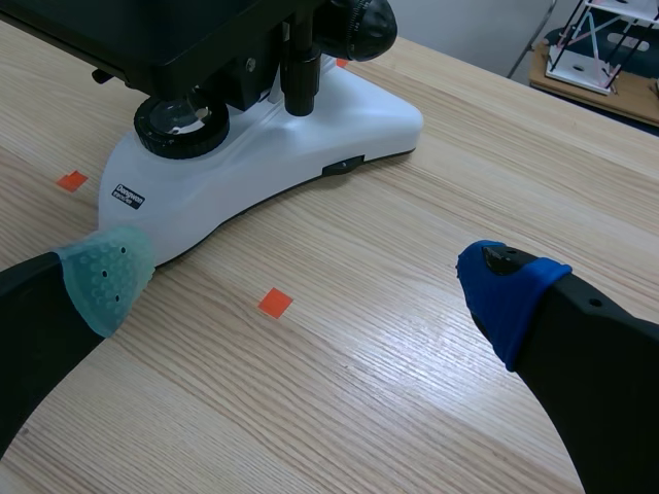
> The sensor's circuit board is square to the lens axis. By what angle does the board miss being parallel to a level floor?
32 deg
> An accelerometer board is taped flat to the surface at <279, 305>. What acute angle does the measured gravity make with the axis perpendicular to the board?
0 deg
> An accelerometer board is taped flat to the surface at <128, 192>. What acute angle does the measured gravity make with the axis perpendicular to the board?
20 deg
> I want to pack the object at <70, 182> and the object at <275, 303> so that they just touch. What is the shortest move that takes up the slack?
195 mm
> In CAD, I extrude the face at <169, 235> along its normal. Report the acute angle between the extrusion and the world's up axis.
75 deg
